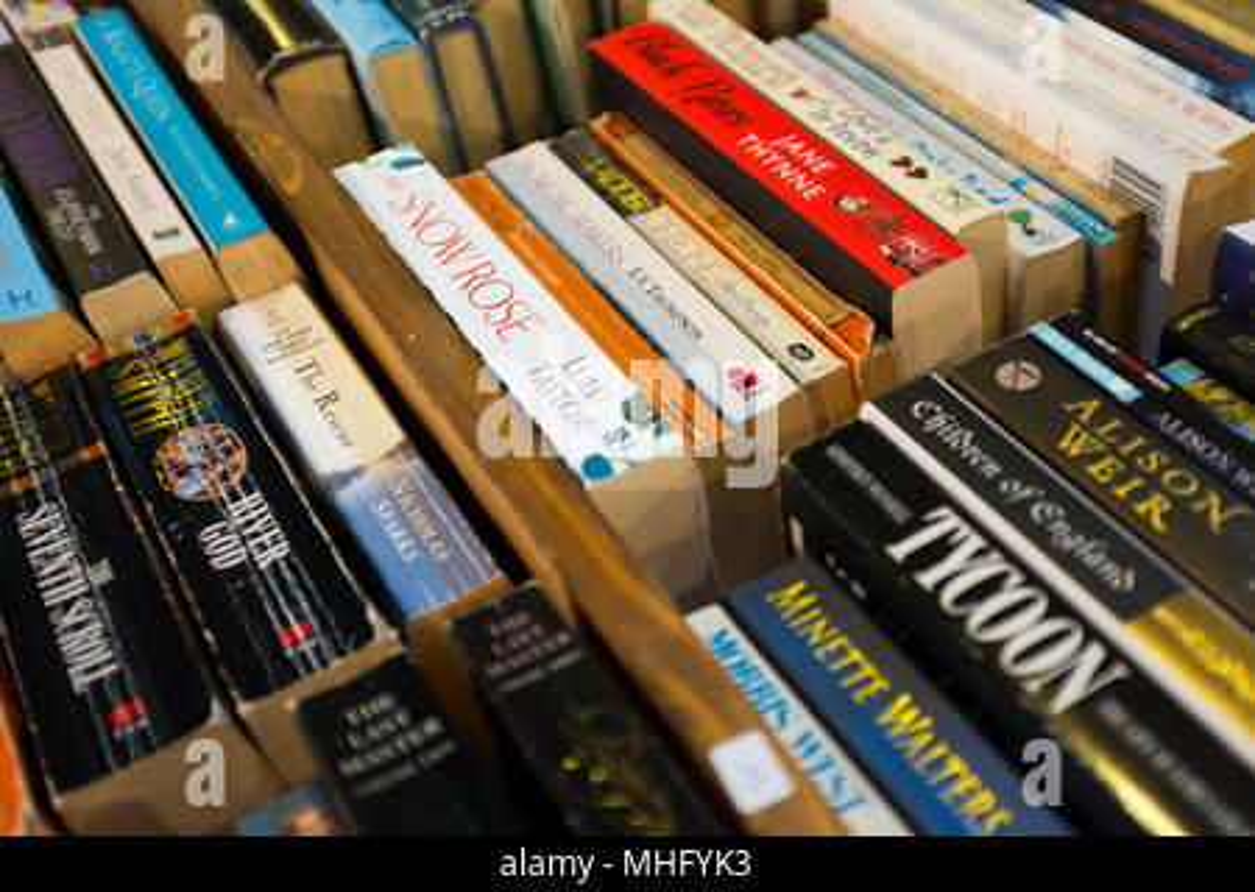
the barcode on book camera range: 0.861 m
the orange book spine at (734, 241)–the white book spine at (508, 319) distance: 0.112 m
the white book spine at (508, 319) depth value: 0.834 m
